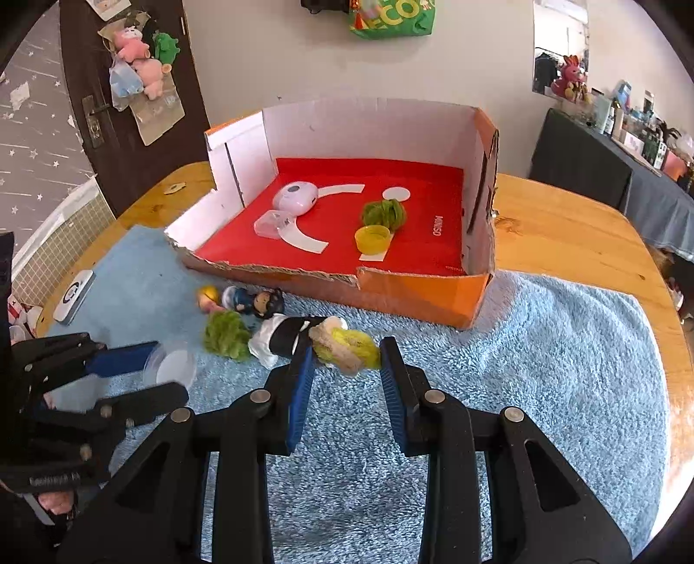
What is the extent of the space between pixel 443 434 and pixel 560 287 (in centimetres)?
19.8

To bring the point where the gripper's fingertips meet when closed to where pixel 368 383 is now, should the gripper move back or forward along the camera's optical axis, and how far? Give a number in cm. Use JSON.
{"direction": "forward", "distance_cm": 2.4}

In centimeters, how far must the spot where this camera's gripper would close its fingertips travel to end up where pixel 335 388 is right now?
3.9

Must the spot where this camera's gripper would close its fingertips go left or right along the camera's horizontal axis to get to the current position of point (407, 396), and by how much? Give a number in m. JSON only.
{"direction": "right", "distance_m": 0.019}

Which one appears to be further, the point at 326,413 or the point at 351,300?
the point at 351,300

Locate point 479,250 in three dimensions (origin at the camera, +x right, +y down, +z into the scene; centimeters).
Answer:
(9.7, -1.9, 17.5)

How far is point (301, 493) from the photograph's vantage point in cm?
11.0

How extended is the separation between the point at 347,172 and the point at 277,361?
0.848ft

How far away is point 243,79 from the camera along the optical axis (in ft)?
3.532

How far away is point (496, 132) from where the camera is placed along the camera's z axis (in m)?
0.135

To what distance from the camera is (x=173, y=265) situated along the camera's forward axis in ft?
0.839

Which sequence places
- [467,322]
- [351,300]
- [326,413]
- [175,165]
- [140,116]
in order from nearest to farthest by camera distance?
[326,413] < [467,322] < [351,300] < [140,116] < [175,165]

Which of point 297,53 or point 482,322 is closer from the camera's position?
point 482,322

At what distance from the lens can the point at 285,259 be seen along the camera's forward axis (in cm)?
23.3

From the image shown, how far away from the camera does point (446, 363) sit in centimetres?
15.4

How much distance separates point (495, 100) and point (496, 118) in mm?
90

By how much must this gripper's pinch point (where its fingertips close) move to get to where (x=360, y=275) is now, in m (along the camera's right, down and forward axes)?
(0.007, -0.038, 0.014)

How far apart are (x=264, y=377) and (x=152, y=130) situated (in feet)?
4.735

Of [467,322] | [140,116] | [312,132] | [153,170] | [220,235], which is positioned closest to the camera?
[467,322]

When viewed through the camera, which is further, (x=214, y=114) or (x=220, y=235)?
(x=214, y=114)

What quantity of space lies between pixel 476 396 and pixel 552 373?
0.063 meters

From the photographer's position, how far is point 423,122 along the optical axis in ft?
0.841

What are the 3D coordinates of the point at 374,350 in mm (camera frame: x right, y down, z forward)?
(13, 32, 115)

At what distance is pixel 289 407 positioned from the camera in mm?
75

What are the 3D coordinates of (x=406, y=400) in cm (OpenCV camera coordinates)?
(2.0, 3.9, 7.7)

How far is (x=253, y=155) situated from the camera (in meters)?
0.315

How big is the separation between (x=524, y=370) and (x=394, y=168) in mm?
265
